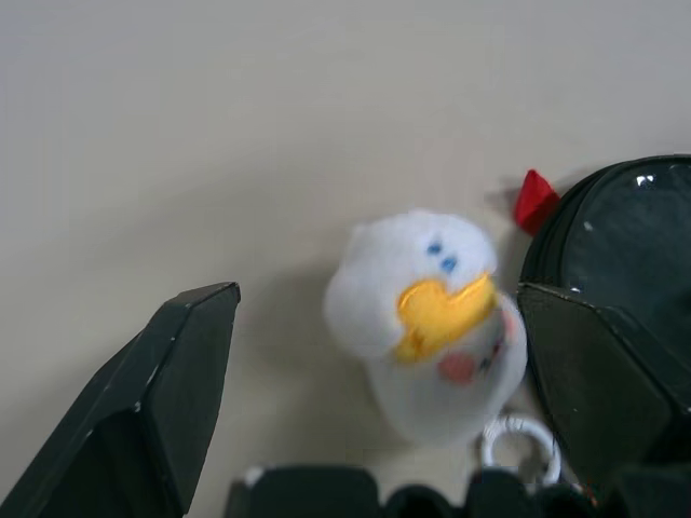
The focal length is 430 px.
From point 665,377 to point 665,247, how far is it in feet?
0.438

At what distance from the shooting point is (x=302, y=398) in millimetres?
122

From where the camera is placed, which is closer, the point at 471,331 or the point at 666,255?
the point at 471,331

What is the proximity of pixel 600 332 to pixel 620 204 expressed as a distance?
0.124 m

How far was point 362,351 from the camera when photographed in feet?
0.383

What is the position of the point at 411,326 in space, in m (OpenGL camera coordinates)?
(0.018, -0.018, -0.113)

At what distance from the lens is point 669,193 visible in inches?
7.02

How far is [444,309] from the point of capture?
0.372 ft

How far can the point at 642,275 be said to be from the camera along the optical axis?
160mm

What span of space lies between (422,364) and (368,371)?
2.0 centimetres

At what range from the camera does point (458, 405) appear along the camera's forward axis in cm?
11.6

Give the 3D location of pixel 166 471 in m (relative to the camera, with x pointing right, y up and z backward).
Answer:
(-0.027, -0.032, -0.063)

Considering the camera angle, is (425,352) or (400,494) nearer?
(400,494)

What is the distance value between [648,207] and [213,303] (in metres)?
0.177

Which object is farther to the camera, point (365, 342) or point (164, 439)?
point (365, 342)

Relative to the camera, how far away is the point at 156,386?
6.1 centimetres

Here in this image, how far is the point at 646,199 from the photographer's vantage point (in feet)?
0.575

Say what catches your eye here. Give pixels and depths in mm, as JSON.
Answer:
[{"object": "small white-and-yellow ball charm", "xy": [425, 323], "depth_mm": 113}]
